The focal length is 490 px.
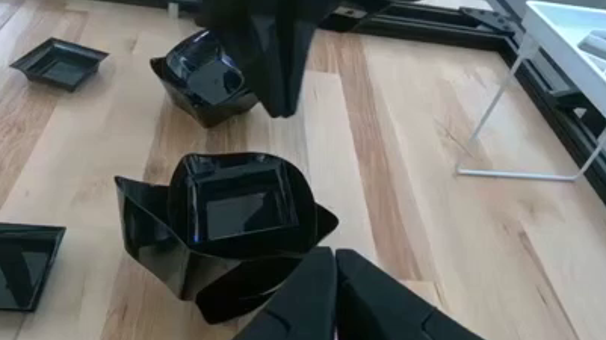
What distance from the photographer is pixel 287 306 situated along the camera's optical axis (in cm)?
7.5

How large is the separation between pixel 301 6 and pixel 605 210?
33.4 cm

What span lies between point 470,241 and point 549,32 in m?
0.160

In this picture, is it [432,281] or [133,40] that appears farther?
[133,40]

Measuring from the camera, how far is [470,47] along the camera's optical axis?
25.86 inches

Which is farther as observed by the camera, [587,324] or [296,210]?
[587,324]

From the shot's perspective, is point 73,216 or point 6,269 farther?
point 73,216

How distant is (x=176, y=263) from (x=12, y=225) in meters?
0.137

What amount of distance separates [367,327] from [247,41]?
245 millimetres

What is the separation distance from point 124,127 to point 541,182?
38.0cm

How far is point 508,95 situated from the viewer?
1.880ft

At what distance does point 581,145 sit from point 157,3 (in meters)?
0.494

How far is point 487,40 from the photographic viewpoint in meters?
0.656

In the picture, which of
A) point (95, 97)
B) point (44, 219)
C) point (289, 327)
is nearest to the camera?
point (289, 327)

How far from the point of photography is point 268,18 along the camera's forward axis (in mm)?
295

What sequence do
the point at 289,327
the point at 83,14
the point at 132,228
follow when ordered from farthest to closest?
the point at 83,14 > the point at 132,228 > the point at 289,327

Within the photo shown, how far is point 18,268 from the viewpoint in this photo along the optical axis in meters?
0.287

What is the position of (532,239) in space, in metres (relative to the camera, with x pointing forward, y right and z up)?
(0.398, 0.186, -0.057)

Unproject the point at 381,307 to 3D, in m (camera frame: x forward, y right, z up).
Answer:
(0.075, 0.012, -0.021)

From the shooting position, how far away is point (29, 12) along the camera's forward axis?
1.728ft

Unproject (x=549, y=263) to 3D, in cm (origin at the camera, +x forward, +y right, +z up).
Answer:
(38.1, 19.1, -7.3)

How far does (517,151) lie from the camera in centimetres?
49.0

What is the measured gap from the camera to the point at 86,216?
1.096 feet
